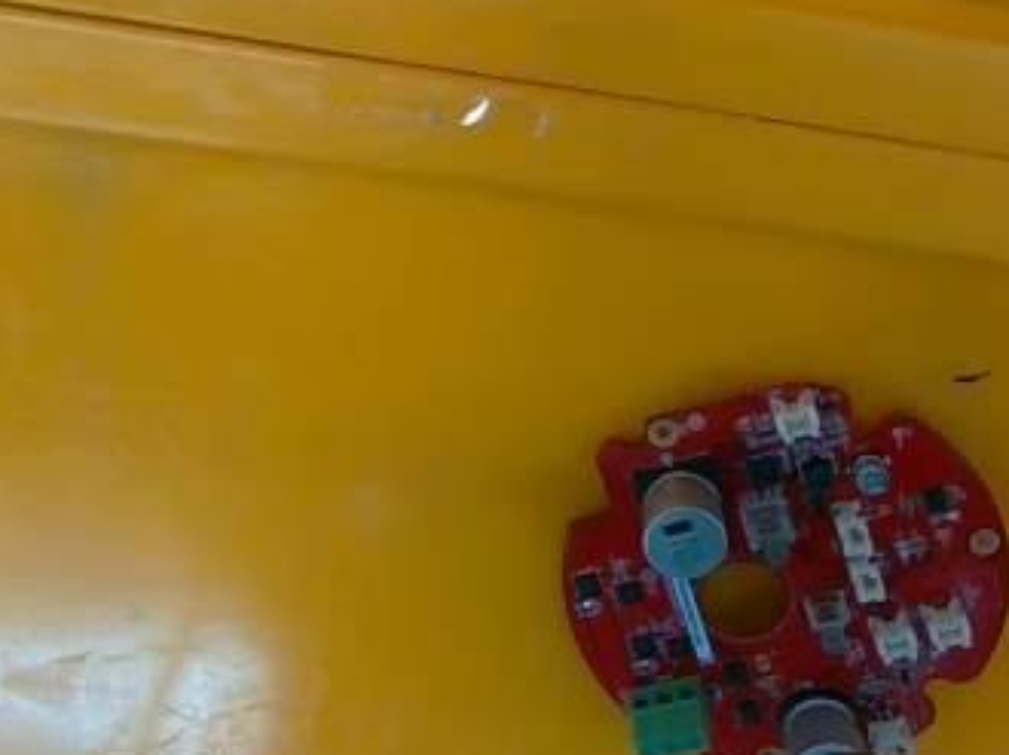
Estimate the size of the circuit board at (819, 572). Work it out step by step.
True size ~ 9.1 cm
Edge pixels: (565, 586), (1008, 563)
Apparent size = sqrt((1008 - 565)**2 + (586 - 563)**2) = 444 px
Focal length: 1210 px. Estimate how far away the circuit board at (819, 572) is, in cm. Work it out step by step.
Distance from the camera = focal length * true size / apparent size = 1210 * 9.1 / 444 = 24.8 cm
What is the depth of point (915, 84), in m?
0.165
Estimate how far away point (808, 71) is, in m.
0.164
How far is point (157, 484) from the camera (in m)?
0.246
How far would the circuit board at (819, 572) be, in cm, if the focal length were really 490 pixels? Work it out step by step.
Distance from the camera = focal length * true size / apparent size = 490 * 9.1 / 444 = 10.0 cm
